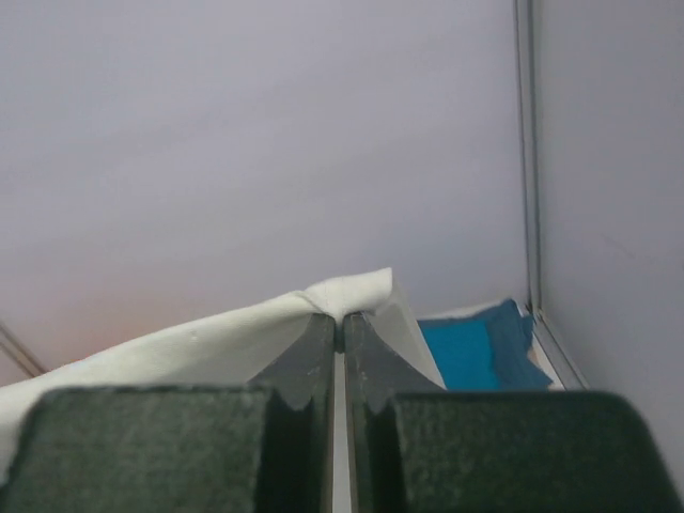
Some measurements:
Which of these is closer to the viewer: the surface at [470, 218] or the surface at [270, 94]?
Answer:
the surface at [270, 94]
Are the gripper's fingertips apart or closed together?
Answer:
Closed together
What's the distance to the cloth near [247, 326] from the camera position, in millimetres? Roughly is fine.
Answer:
163mm
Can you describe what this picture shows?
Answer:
A dark two-fingered gripper is holding a piece of white cloth, with blue cloth lying behind it in the corner of a pale-walled enclosure.
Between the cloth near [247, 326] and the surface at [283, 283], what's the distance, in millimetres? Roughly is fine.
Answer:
759mm
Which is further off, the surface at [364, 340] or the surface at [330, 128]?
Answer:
the surface at [330, 128]
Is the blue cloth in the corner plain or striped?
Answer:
Plain
